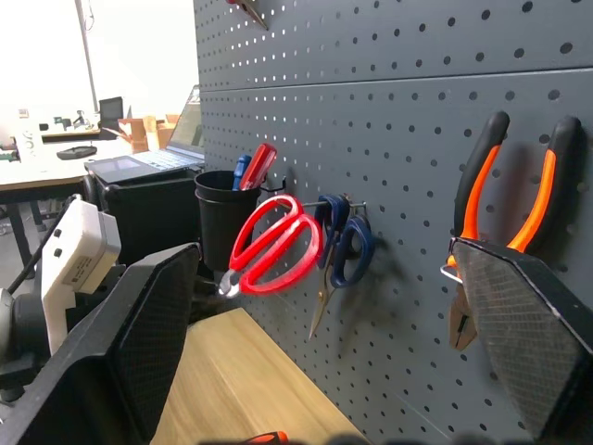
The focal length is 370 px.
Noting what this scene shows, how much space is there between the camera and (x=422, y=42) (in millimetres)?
262

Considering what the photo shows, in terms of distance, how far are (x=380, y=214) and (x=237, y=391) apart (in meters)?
0.335

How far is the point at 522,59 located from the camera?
0.689 feet

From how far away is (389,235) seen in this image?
1.059ft

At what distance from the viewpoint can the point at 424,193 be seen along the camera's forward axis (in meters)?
0.285

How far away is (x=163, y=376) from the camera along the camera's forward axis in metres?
0.077

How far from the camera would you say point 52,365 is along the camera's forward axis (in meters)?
0.060

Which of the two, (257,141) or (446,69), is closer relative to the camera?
(446,69)

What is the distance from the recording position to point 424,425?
341mm

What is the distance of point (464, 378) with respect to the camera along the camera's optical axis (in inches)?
11.51

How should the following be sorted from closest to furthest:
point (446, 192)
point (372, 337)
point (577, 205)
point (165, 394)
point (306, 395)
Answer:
point (165, 394)
point (577, 205)
point (446, 192)
point (372, 337)
point (306, 395)

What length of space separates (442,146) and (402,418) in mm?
271

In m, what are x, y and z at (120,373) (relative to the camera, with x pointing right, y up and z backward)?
(-0.030, -0.026, -0.063)

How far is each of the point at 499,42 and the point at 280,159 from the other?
27.9cm

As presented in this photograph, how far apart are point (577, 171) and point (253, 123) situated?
392mm

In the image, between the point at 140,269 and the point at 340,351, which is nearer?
the point at 140,269

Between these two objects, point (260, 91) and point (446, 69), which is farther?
point (260, 91)

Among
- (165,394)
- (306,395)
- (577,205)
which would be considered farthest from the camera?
(306,395)

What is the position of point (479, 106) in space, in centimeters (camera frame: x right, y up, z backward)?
(12.1, 7.5, -23.4)

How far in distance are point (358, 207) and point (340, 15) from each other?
0.174 m

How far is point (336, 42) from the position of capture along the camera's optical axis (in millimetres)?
335

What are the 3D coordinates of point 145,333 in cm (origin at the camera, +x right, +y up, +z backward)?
(-2.8, -2.1, -7.0)

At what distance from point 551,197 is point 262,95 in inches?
14.18
